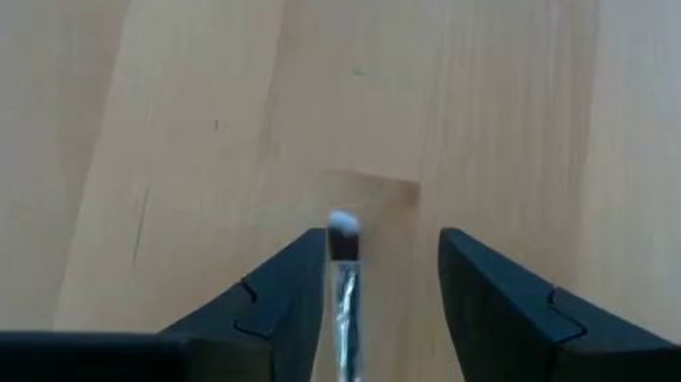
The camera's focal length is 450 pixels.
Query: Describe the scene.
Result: Two dark gripper fingers reach in from the bottom of the view over a light wooden surface. Between them is a slim brush with a dark and pale tip and a shiny silvery section. The rest of the surface is bare apart from a few small marks.
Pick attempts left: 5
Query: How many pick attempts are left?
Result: There are 5 pick attempts left.
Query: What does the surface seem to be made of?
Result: Light-coloured wood
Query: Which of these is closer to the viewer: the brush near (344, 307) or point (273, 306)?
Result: point (273, 306)
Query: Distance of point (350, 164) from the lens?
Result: 138 mm
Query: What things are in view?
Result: A brush with a pale tip, a wooden surface and two dark gripper fingers are in view.
